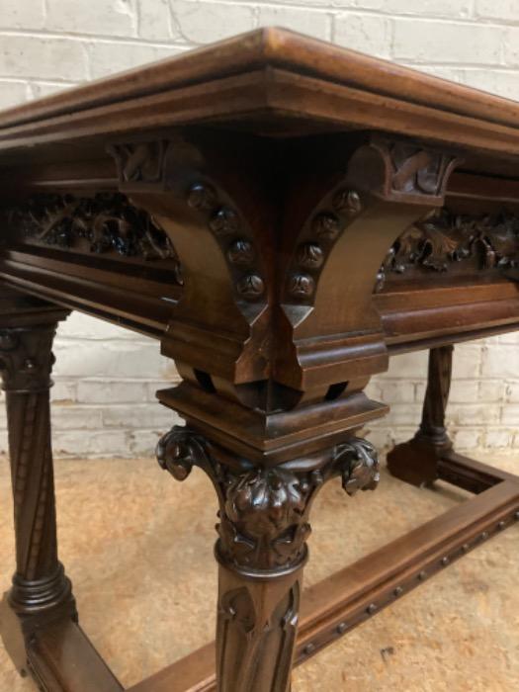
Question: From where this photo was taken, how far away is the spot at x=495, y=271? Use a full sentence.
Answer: Seen from the camera, the spot at x=495, y=271 lies at a depth of 0.93 m.

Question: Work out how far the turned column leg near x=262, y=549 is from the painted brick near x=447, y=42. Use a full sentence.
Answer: Going straight from the turned column leg near x=262, y=549 to the painted brick near x=447, y=42 covers 1.15 m.

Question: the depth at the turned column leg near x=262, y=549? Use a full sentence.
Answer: The turned column leg near x=262, y=549 sits 0.73 m from the camera.

